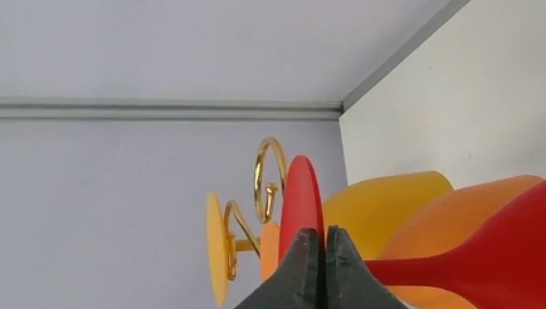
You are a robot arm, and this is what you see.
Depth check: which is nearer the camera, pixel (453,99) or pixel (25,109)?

pixel (453,99)

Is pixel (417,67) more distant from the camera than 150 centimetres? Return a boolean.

False

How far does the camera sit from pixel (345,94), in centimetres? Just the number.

95.4

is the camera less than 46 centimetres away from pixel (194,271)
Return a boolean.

False

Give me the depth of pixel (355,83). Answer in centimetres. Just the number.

91.1

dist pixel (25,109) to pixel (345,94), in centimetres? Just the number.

51.3

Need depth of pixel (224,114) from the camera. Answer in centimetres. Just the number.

95.7

